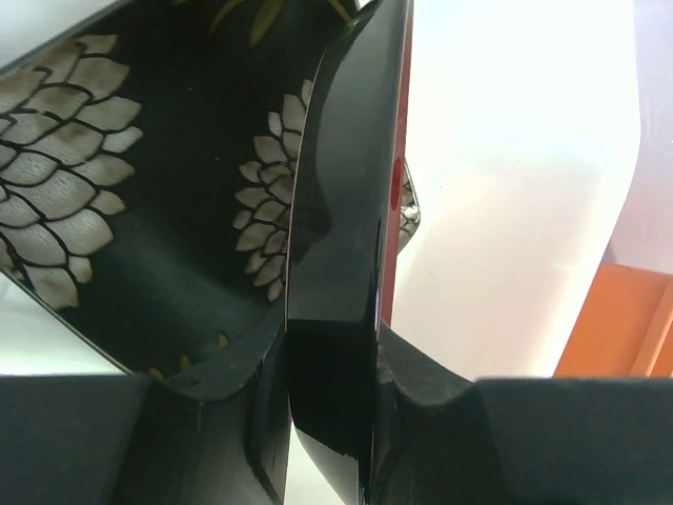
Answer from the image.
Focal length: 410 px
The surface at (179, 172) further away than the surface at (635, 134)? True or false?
False.
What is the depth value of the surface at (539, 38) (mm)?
~209 mm.
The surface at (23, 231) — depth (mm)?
~138 mm.
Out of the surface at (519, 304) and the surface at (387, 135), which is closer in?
The surface at (387, 135).
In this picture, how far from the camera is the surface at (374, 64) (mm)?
~102 mm.
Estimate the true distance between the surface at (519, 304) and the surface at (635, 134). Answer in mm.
~125 mm.
